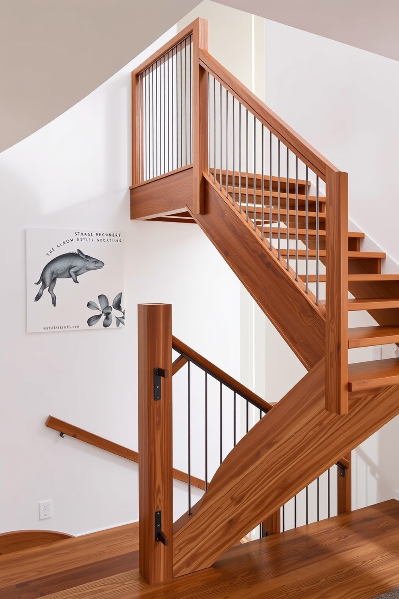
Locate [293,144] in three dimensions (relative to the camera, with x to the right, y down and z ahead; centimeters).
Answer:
(41, -69, 225)

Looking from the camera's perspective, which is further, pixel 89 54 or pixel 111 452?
pixel 111 452

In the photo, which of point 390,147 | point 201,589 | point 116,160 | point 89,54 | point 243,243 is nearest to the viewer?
point 89,54

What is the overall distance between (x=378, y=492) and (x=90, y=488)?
2.30 metres

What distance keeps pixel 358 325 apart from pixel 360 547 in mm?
1585

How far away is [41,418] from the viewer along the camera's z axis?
4.05m

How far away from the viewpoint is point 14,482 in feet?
12.9

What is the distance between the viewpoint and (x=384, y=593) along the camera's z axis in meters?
2.29

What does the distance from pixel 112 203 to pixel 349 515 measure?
2.97 metres

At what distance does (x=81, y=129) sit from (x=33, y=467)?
275 centimetres

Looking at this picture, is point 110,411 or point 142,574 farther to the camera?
point 110,411

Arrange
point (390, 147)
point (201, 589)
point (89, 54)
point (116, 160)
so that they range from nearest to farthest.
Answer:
point (89, 54), point (201, 589), point (390, 147), point (116, 160)

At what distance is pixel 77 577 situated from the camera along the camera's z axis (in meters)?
2.69

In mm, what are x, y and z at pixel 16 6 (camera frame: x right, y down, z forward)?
(-282, -451, 781)

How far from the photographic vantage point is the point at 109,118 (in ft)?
14.0

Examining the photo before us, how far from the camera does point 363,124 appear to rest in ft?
11.7

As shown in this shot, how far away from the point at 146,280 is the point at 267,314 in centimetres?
215

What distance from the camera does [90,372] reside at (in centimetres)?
426

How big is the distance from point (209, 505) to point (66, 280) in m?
2.34

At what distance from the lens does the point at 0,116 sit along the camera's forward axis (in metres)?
1.42

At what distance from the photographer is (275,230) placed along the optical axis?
3.91 m

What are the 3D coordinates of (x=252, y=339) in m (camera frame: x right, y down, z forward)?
(0.62, 0.46, 5.94)

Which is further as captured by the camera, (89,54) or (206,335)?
(206,335)
